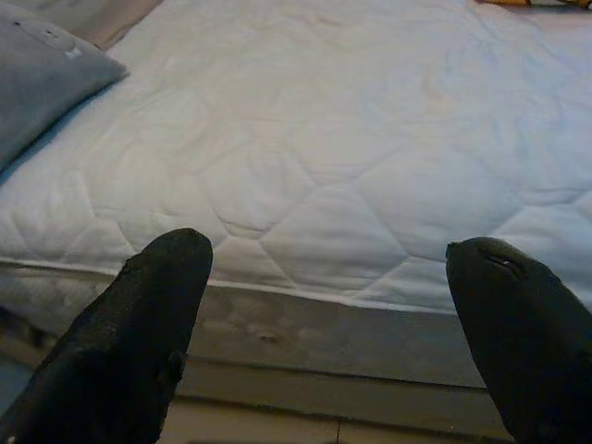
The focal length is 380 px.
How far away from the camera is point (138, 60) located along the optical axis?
770 mm

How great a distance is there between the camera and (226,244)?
15.89 inches

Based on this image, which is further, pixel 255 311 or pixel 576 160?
pixel 255 311

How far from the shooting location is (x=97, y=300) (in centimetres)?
6.9

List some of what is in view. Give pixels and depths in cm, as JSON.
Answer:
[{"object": "bare mattress", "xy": [333, 139], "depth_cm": 41.9}]

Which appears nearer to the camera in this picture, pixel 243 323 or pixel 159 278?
pixel 159 278

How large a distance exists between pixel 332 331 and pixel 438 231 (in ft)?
0.584

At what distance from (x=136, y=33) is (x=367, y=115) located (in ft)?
2.471

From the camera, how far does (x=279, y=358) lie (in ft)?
1.747

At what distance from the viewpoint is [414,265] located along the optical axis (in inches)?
13.65

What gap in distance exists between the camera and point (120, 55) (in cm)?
82.0

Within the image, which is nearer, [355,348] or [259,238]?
[259,238]

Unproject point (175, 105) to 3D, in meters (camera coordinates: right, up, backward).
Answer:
(-0.189, 0.177, -0.574)

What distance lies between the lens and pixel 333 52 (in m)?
0.558

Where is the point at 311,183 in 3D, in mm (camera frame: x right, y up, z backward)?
(13, 39, -393)

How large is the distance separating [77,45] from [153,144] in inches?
11.14

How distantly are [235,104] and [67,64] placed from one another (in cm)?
31.2

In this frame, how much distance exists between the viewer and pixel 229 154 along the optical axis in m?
0.452
